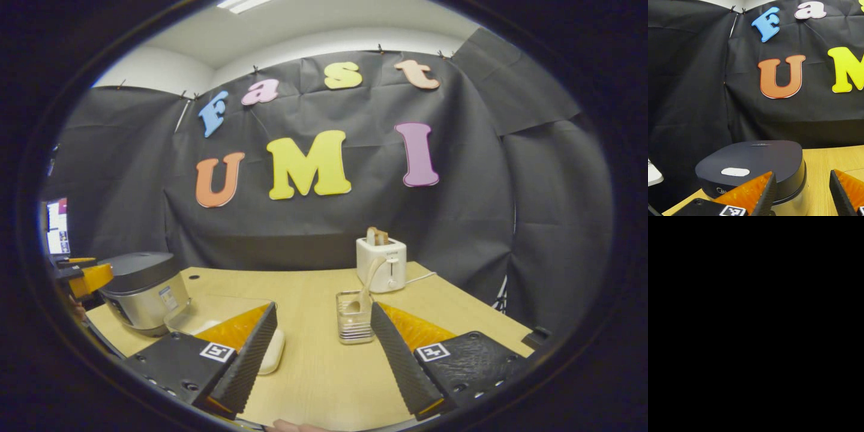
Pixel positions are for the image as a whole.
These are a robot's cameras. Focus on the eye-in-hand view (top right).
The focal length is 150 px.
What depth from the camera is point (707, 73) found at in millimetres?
947

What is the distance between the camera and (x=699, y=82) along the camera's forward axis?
35.63 inches

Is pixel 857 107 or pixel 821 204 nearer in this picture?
pixel 821 204

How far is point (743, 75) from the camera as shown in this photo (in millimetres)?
979

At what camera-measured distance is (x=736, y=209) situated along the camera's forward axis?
2.78 inches

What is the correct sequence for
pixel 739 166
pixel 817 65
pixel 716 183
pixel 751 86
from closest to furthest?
1. pixel 716 183
2. pixel 739 166
3. pixel 817 65
4. pixel 751 86

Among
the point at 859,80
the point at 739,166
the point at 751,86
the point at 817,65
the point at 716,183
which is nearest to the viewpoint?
the point at 716,183

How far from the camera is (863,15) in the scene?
19.86 inches

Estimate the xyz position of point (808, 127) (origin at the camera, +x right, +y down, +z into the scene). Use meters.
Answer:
(0.291, 0.125, 0.749)

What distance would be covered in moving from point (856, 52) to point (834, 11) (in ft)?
1.275

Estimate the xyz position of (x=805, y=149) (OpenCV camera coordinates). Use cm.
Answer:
(27.0, 27.0, 74.2)

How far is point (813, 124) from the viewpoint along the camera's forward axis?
0.733m

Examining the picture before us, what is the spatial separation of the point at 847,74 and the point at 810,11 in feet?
1.950

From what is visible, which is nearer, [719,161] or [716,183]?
[716,183]

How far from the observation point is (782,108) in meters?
0.823

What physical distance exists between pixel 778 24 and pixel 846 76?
66.2 cm

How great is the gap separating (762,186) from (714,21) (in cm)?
128.0

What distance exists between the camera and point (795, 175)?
6.92 inches

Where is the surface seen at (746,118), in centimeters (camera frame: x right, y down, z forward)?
(-6.6, 7.8, 97.3)

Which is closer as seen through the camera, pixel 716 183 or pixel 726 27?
pixel 716 183

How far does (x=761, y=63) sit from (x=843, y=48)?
0.533m

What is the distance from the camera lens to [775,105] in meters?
0.843

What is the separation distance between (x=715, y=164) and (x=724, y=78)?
35.71 inches
